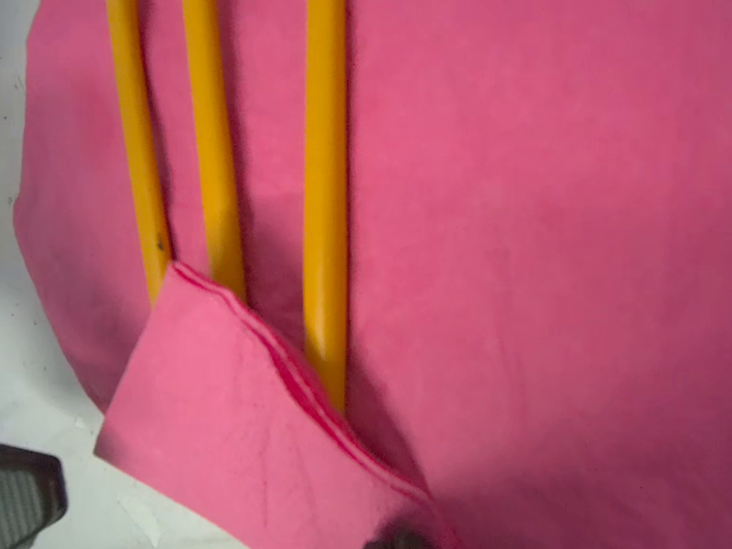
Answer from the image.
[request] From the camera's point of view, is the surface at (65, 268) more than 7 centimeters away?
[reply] yes
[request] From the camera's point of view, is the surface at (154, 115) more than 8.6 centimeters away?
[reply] yes
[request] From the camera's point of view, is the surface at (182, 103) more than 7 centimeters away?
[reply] yes
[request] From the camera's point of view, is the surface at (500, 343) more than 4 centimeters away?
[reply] yes
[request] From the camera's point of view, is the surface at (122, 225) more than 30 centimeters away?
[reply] no
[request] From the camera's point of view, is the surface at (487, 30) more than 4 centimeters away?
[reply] yes
